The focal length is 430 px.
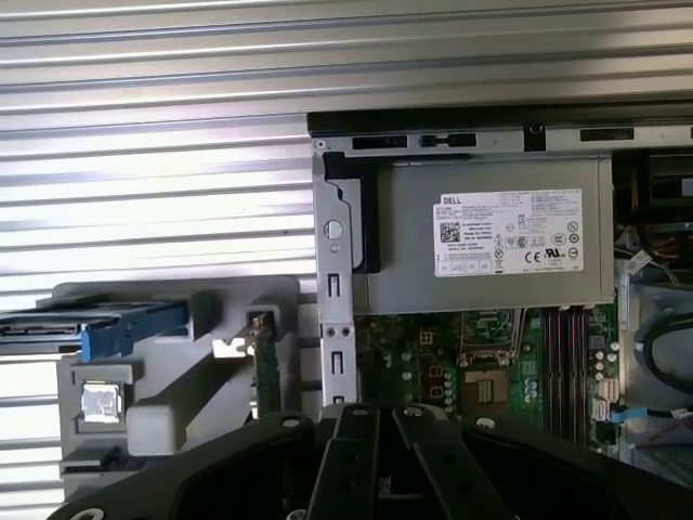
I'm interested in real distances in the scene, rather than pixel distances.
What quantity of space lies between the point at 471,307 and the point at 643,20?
1.074 ft

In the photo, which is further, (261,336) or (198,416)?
(198,416)

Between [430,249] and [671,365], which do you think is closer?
[430,249]

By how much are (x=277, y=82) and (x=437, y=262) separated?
0.792ft

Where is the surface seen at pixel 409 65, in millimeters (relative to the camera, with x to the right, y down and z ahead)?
(54, -172, 368)

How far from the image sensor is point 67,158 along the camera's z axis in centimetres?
37.6

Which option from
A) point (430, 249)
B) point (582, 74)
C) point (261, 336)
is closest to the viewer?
point (430, 249)

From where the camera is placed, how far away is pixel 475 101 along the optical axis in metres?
0.368

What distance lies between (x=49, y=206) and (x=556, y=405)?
1.573 ft

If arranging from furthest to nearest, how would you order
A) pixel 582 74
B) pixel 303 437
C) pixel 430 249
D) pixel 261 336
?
pixel 582 74 > pixel 261 336 > pixel 430 249 > pixel 303 437

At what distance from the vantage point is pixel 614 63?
0.364m

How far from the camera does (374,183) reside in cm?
20.9

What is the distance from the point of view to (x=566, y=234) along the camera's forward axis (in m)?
0.221

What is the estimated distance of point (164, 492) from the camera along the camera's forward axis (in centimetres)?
8.1

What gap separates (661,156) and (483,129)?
0.096 metres

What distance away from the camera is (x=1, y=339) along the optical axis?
228mm

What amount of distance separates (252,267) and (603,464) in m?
0.323

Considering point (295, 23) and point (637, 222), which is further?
point (295, 23)

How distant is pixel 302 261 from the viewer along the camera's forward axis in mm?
379

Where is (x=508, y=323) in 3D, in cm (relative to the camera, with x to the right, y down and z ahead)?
(13.6, 4.9, 36.1)

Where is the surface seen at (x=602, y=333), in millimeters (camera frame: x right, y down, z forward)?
(220, 59, 366)

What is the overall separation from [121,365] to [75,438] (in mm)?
79

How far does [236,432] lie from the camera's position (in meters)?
0.105
